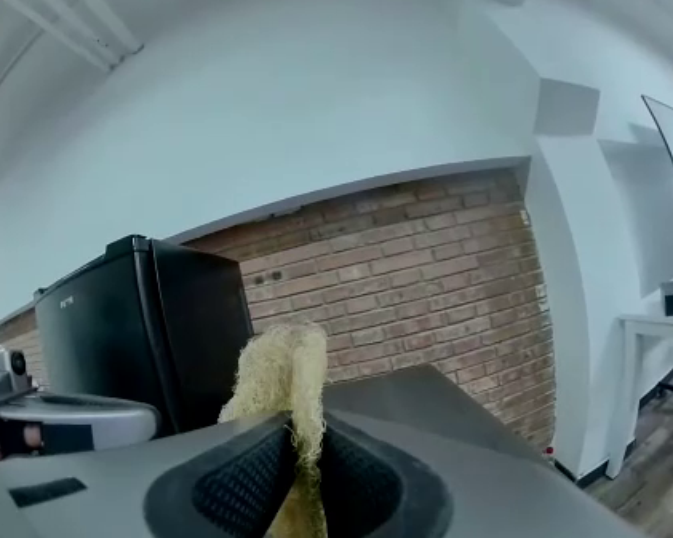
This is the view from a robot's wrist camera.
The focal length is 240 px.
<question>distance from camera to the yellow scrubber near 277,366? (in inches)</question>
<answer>About 4.4 inches</answer>
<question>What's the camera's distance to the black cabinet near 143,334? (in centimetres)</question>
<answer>About 28.8 centimetres</answer>
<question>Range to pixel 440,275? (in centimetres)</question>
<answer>About 88.2 centimetres</answer>
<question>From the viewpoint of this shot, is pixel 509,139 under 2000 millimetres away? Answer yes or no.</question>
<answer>Yes</answer>
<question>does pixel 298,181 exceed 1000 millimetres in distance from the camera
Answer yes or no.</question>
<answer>No</answer>
